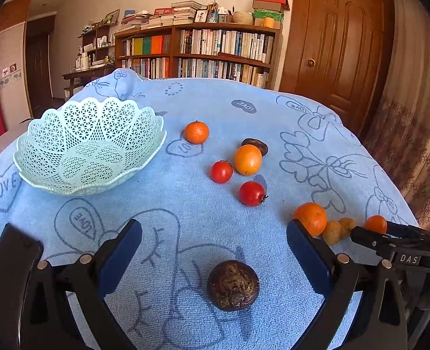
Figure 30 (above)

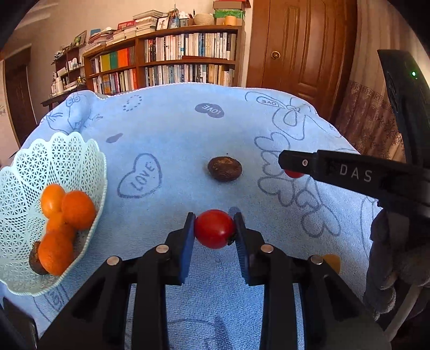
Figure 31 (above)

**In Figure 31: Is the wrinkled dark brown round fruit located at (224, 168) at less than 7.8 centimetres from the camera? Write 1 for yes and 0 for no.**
0

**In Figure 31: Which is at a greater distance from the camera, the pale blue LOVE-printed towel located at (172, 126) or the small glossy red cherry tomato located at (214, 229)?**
the pale blue LOVE-printed towel

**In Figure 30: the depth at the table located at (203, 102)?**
41.7 centimetres

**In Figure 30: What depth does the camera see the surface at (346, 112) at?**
107.0 centimetres

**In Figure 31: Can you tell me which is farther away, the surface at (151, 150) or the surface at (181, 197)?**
the surface at (151, 150)

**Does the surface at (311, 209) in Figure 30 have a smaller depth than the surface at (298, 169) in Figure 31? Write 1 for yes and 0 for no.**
0

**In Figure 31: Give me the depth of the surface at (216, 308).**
10.1 centimetres

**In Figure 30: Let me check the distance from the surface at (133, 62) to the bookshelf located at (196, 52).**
76.6 centimetres

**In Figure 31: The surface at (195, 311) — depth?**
9.7 centimetres

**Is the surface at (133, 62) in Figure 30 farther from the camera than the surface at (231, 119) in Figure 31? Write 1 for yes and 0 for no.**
1

